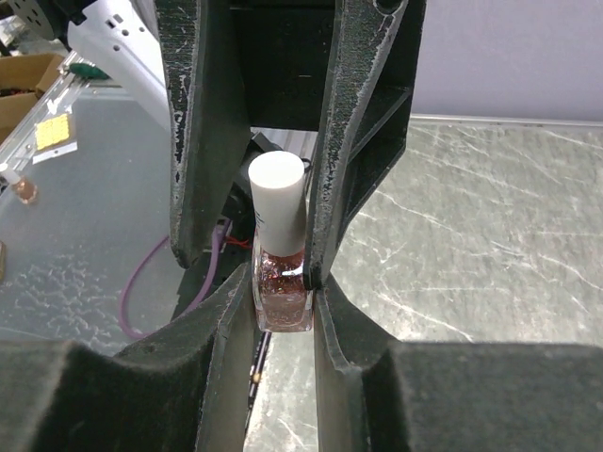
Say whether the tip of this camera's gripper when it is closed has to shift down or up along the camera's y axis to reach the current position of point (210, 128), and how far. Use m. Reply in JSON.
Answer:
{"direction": "up", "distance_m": 0.049}

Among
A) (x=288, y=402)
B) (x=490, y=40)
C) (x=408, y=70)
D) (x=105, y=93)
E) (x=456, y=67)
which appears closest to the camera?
(x=408, y=70)

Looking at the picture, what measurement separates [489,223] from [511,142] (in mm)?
158

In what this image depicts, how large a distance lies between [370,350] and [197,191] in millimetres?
70

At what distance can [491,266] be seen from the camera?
0.497 m

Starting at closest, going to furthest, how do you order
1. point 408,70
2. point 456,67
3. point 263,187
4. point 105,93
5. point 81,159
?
point 263,187 → point 408,70 → point 456,67 → point 81,159 → point 105,93

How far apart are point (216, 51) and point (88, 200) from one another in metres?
0.601

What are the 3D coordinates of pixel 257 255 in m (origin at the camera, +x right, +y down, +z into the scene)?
(-0.014, 0.010, 0.133)

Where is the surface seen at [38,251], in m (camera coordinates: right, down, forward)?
(-0.386, 0.038, 0.594)

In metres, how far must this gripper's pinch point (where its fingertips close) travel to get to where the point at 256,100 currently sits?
0.073

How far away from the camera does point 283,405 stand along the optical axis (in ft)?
1.430

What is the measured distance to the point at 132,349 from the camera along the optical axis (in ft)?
0.241

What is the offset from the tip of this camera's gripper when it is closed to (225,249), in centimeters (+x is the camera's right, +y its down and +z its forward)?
(-9.6, 1.3, 40.0)

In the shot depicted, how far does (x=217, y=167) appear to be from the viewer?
0.437ft

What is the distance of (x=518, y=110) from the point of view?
2.184 ft

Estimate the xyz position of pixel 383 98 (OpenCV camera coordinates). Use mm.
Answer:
(29, -45, 145)

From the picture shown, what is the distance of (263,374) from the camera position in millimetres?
457

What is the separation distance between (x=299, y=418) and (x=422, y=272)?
0.223 metres

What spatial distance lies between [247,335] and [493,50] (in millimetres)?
631

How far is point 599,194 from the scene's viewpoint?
53.7cm

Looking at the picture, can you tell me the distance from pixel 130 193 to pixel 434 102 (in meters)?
0.520

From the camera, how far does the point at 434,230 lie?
53.6 centimetres

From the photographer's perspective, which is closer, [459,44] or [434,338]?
[434,338]

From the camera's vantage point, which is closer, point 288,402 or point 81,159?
point 288,402

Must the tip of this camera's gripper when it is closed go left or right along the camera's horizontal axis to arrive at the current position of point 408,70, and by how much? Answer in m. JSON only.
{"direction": "right", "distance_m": 0.043}

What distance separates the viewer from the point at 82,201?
64.3cm

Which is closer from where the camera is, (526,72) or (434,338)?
(434,338)
